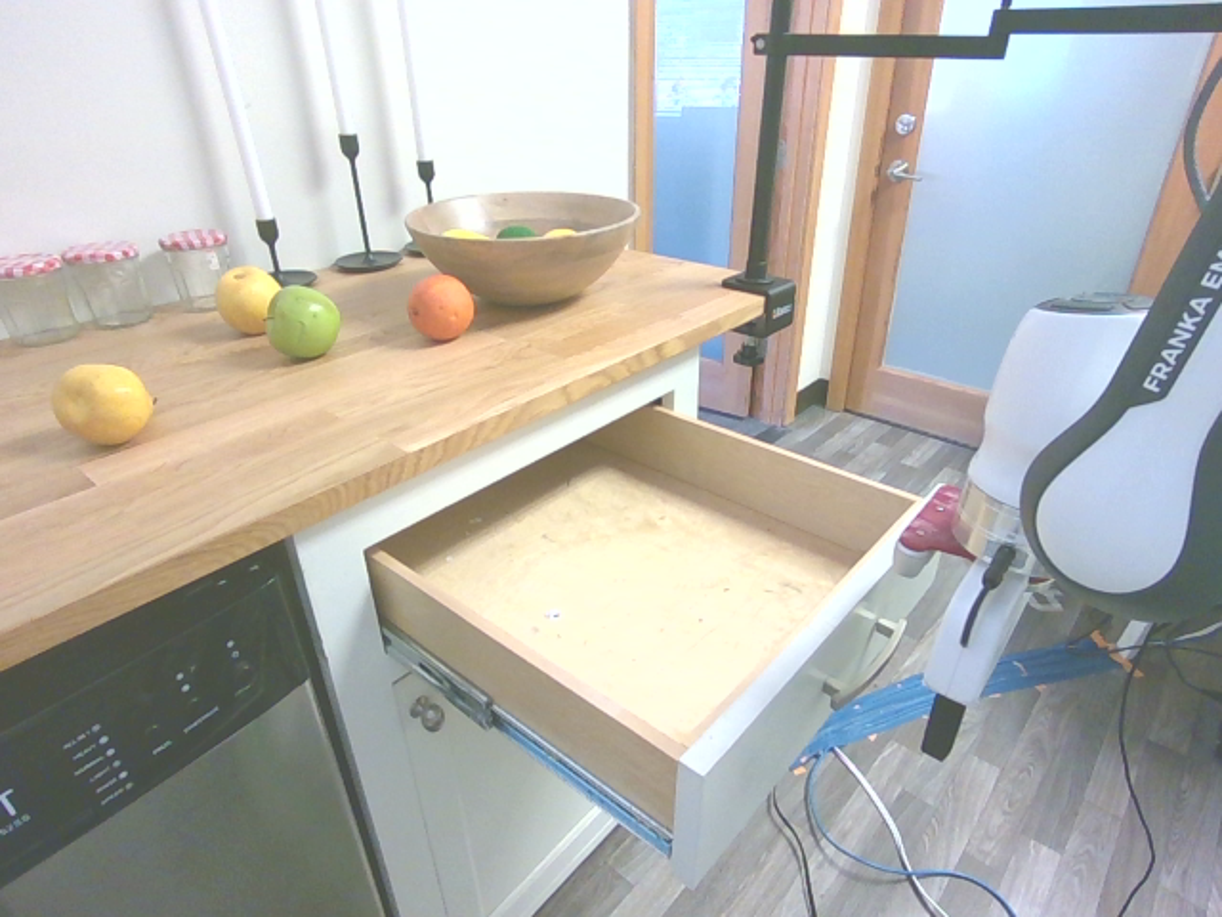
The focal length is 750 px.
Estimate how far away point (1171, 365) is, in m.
0.334
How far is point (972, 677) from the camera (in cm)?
47.1
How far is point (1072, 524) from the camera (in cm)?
37.1
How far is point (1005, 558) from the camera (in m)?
0.478
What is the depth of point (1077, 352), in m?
0.426
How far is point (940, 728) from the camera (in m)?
0.552
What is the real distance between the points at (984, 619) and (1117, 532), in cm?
12.9
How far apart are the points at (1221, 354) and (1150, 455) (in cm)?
5.1
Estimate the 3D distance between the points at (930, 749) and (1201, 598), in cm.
28.3
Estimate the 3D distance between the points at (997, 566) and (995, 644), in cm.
4.9
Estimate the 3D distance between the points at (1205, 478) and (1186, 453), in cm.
1.3
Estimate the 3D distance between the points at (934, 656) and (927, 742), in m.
0.126
